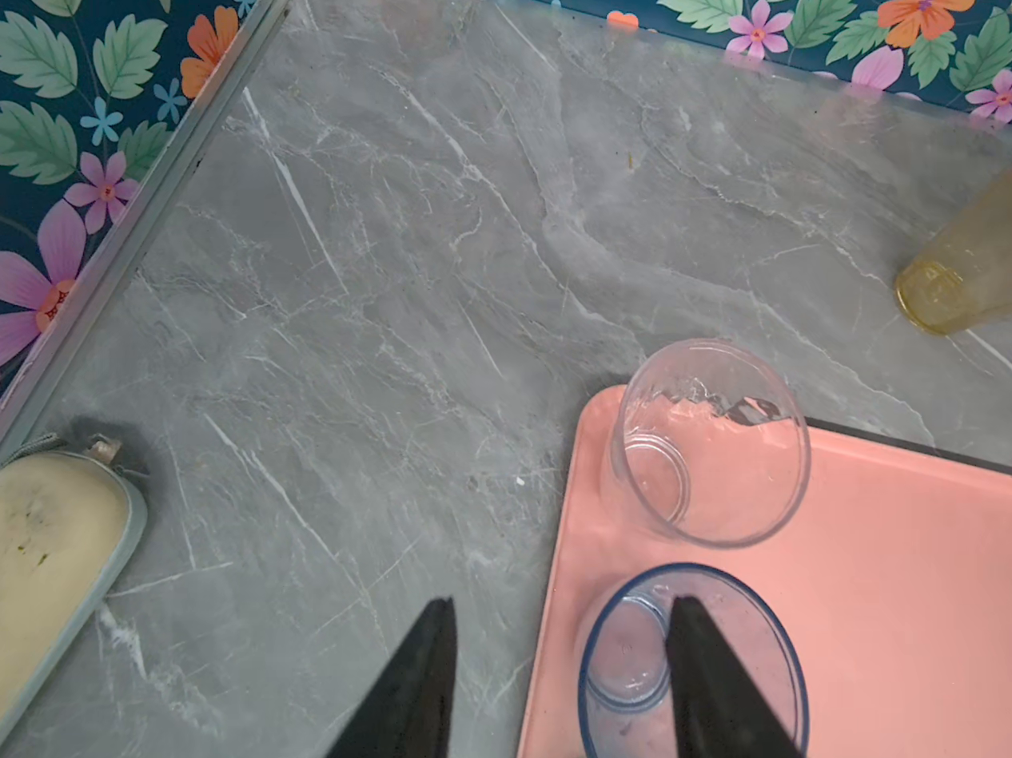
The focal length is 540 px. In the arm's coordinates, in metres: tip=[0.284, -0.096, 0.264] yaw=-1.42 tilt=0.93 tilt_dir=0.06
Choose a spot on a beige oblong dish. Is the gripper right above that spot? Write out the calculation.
Beige oblong dish: at (14, 625)
Spot straight below the gripper: (523, 607)
Gap right in the image ~ -0.249 m
Gap up in the image ~ -0.007 m
Image right, in the arm's axes = (cos(yaw), sin(yaw)) = (cos(-1.42), sin(-1.42)) = (0.150, -0.989)
Image up, in the arm's axes = (-sin(yaw), cos(yaw)) = (0.989, 0.150)
Move = gap right * image right + gap up * image up = -0.249 * (0.150, -0.989) + (-0.007) * (0.989, 0.150) = (-0.044, 0.245) m
Target = tip + move = (0.284, -0.096) + (-0.044, 0.245) = (0.240, 0.149) m
Distance to move = sqrt((-0.044)**2 + 0.245**2) = 0.249 m
Lined up (within 0.02 m)? 0.249 >= 0.02, so no
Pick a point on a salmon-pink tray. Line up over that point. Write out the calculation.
Salmon-pink tray: at (946, 582)
Spot straight below the gripper: (523, 607)
Gap right in the image ~ 0.274 m
Gap up in the image ~ 0.012 m
Image right, in the arm's axes = (cos(yaw), sin(yaw)) = (cos(-1.42), sin(-1.42)) = (0.150, -0.989)
Image up, in the arm's axes = (-sin(yaw), cos(yaw)) = (0.989, 0.150)
Move = gap right * image right + gap up * image up = 0.274 * (0.150, -0.989) + 0.012 * (0.989, 0.150) = (0.053, -0.269) m
Target = tip + move = (0.284, -0.096) + (0.053, -0.269) = (0.337, -0.365) m
Distance to move = sqrt(0.053**2 + (-0.269)**2) = 0.274 m
Lined up already (within 0.02 m)? 0.274 >= 0.02, so no
